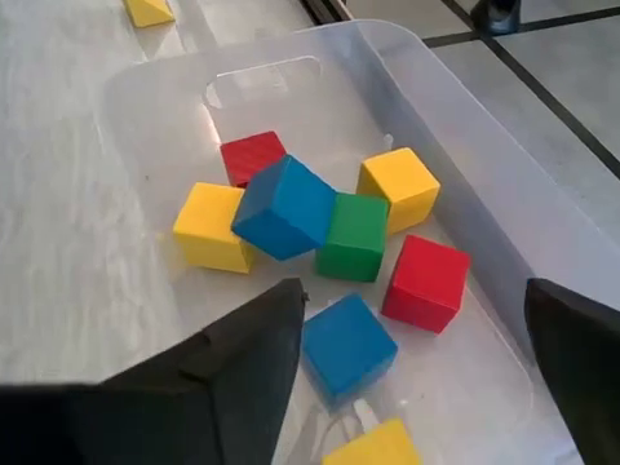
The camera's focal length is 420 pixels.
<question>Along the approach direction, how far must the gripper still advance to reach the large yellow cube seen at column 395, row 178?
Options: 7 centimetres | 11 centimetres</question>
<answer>11 centimetres</answer>
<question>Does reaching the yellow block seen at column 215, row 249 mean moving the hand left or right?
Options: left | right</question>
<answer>left</answer>
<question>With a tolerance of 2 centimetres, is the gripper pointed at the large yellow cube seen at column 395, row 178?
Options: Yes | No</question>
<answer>Yes</answer>
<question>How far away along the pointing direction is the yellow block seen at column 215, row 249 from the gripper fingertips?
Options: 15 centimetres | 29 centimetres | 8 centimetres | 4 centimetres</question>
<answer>8 centimetres</answer>
